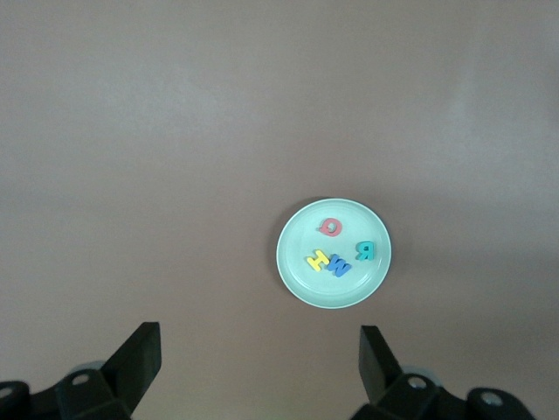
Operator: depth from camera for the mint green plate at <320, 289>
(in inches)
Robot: approximately 24.4 inches
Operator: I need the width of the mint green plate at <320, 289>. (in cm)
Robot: approximately 20.0 centimetres
